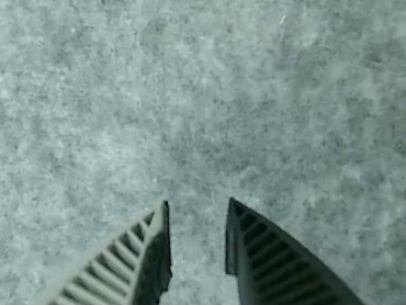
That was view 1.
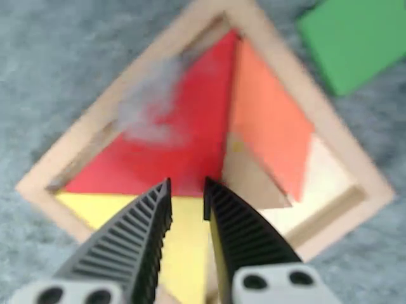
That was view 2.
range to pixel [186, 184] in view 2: 12.3 cm
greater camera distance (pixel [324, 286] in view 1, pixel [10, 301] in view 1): Pixel [10, 301] in view 1
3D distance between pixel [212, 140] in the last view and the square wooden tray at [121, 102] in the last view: 3.9 cm
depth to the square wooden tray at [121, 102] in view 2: 11.2 cm
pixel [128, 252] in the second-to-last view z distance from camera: 10.6 cm
